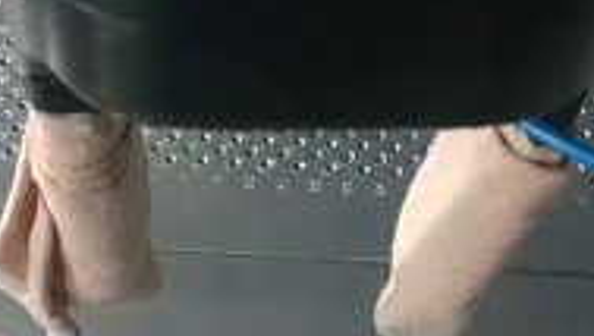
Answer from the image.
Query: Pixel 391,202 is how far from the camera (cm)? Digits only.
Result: 57.6
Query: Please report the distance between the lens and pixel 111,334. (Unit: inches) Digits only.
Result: 19.7
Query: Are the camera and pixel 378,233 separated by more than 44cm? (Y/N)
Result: Y
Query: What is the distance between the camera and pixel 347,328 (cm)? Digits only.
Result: 51.5
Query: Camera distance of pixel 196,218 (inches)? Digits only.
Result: 22.0
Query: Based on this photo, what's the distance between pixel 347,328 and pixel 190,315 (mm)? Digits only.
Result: 85
